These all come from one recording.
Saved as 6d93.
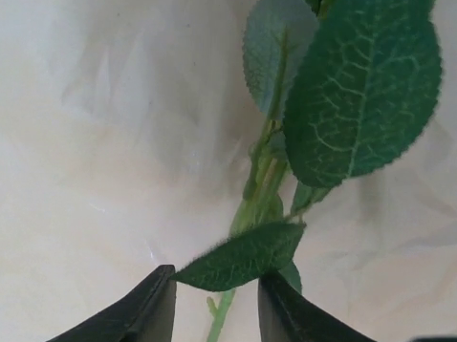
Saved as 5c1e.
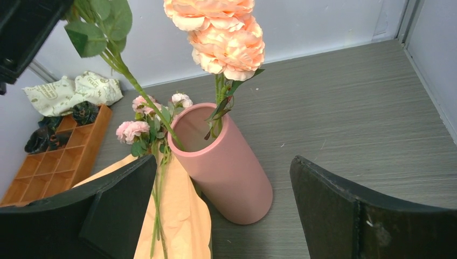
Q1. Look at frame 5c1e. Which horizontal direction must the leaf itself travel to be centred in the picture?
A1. right

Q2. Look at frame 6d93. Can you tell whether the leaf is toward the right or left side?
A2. right

